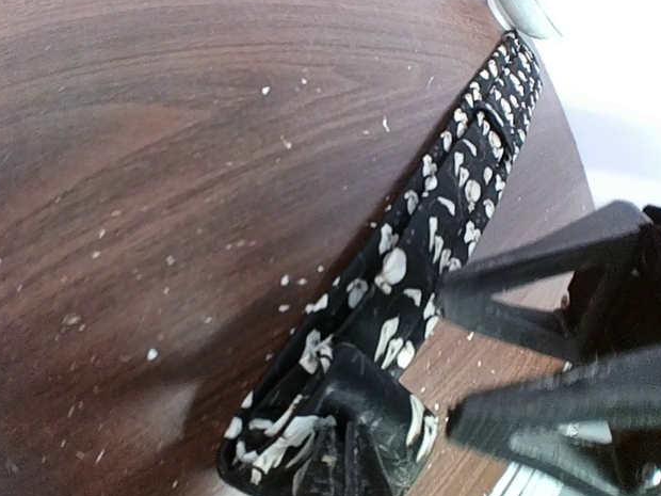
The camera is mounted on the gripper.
Q1. How far away does pixel (91, 43) sit from the point where this was shot (centimeters)? Round it. Answer in JSON.
A1. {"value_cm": 10}

Q2. How far away does pixel (333, 178) sit from the point where this was shot (centimeters)? Round it. Answer in JSON.
A2. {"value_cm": 15}

Q3. How far away does pixel (306, 74) sit from the point where this was shot (centimeters)? Round it. Answer in JSON.
A3. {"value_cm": 15}

Q4. How far away does pixel (54, 417) sit from the point where this was shot (centimeters)? Round it. Answer in JSON.
A4. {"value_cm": 8}

Q5. How far away does pixel (456, 385) sit from the point where this was shot (centimeters)? Round it. Answer in JSON.
A5. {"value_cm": 18}

Q6. How far away does pixel (408, 158) sit from the point where this was shot (centimeters)? Round it. Answer in JSON.
A6. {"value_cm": 18}

Q7. How far away from the viewer does pixel (481, 447) sit (centimeters)? Round it. Answer in JSON.
A7. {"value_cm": 7}

